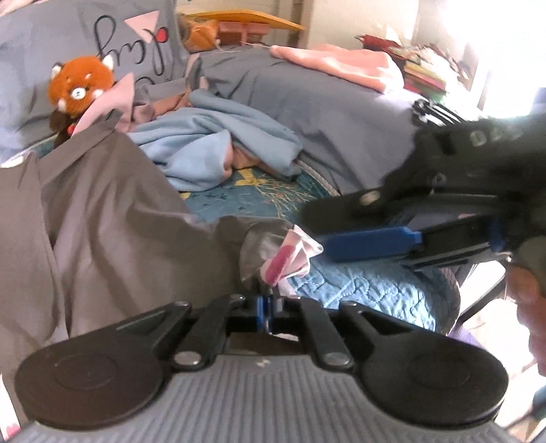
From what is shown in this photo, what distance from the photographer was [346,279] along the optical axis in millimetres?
264

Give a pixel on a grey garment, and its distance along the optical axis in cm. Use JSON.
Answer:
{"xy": [101, 221], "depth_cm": 26.6}

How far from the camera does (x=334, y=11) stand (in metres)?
0.556

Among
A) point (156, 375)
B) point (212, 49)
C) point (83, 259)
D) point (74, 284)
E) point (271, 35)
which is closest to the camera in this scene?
point (156, 375)

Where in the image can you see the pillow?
(51,31)

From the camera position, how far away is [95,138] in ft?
1.188

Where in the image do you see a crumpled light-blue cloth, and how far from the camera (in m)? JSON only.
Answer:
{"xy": [204, 142], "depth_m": 0.331}

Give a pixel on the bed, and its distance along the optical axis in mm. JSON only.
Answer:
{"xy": [375, 286], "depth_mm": 262}

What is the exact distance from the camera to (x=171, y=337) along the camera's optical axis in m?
0.071

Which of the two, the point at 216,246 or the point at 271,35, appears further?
the point at 271,35

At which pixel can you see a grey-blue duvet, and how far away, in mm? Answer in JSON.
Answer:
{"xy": [324, 112], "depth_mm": 351}

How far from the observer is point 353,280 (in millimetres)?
266

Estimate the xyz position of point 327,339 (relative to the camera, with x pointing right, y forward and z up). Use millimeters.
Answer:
(19, 67, -34)

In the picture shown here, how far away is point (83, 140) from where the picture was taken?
0.352 meters

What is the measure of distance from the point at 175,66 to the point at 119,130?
0.291 meters

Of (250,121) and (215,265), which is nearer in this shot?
(215,265)

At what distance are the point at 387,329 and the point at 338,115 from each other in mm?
334

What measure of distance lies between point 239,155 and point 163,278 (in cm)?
21.9

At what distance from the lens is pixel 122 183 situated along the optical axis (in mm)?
307

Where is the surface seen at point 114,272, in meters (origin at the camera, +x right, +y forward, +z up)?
(-0.150, 0.225, -0.050)

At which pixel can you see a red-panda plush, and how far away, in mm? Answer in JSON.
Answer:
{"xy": [80, 87], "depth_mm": 335}

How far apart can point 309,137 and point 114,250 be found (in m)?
0.320

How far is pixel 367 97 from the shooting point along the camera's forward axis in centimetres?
31.3
